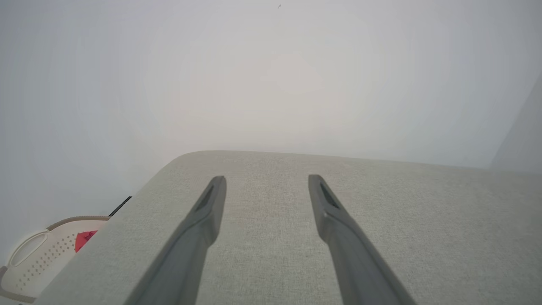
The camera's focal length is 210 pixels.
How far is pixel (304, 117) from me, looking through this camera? 0.668 m
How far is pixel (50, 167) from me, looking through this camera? 0.579 m
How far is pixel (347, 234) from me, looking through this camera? 0.070 m
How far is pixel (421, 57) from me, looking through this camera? 0.559 m
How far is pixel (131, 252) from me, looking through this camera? 0.274 m
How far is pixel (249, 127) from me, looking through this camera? 0.699 m
